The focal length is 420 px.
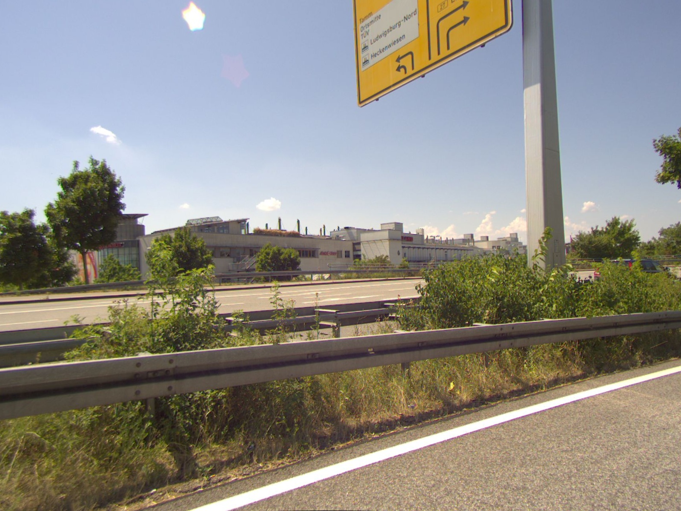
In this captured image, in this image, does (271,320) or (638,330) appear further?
(638,330)

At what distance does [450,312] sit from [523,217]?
248 cm

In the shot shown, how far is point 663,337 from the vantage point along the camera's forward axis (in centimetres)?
762

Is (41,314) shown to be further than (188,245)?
No

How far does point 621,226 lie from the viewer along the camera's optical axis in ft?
183

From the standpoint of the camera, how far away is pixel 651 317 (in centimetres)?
726

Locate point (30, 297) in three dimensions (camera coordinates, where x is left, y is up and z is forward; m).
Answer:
(12.55, -1.61, 16.67)

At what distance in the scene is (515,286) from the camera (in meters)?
6.34

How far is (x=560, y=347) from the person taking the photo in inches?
242

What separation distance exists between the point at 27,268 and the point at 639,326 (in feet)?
112

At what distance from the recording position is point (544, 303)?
674 cm

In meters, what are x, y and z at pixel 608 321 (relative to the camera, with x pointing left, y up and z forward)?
(-4.11, -0.98, 6.52)

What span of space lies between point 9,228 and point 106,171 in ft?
30.3

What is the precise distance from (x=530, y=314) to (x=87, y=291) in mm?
18897

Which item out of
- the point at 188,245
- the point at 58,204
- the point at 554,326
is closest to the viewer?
the point at 554,326

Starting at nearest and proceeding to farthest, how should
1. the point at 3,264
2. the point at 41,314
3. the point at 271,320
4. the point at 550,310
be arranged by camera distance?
the point at 271,320 → the point at 550,310 → the point at 41,314 → the point at 3,264

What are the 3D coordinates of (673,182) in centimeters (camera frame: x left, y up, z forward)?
(-1241, 259, 1591)

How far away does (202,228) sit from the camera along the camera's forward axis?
7870 cm

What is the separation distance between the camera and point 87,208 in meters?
24.4

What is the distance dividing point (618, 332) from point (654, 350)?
0.61 m

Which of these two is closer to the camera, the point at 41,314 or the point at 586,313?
the point at 586,313

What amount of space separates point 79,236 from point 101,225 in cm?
131

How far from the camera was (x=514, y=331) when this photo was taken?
17.4 feet
